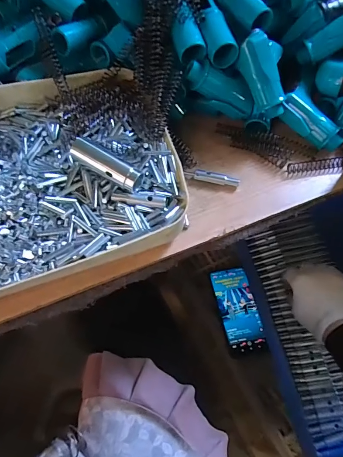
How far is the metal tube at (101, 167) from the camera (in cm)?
31.3
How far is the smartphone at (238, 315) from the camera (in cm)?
62.0
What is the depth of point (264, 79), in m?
0.345
